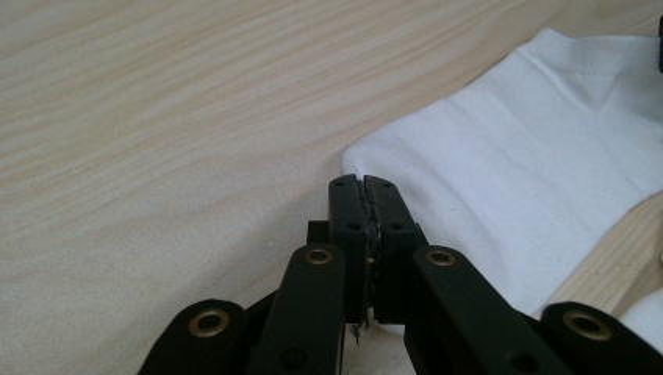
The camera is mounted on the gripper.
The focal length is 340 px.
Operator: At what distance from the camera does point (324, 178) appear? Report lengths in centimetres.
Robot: about 12 centimetres
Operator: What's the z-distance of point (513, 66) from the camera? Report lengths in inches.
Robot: about 6 inches
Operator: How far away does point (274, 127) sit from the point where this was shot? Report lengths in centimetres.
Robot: about 13 centimetres
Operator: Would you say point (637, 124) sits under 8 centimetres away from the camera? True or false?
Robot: false
